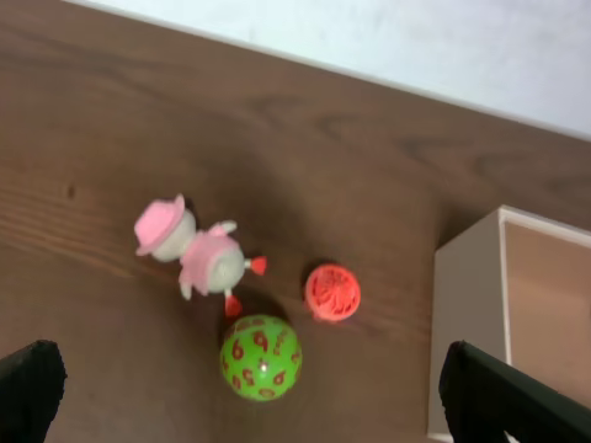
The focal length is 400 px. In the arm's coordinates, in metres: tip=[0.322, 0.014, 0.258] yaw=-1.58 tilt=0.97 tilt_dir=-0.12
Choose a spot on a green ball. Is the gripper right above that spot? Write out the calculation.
Green ball: at (261, 358)
Where the gripper would land: (190, 418)
Offset right in the image ≈ 0.047 m
Offset up in the image ≈ 0.038 m
Image right, in the arm's axes = (cos(yaw), sin(yaw)) = (cos(-1.58), sin(-1.58)) = (-0.009, -1.000)
Image up, in the arm's axes = (-sin(yaw), cos(yaw)) = (1.000, -0.009)
Move = offset right · image right + offset up · image up = 0.047 · (-0.009, -1.000) + 0.038 · (1.000, -0.009) = (0.038, -0.047) m
Goal = tip + move = (0.322, 0.014) + (0.038, -0.047) = (0.360, -0.033) m
Distance to move = √(0.038² + (-0.047)²) = 0.060 m
Lined up (within 0.02 m)? 0.060 ≥ 0.02, so no
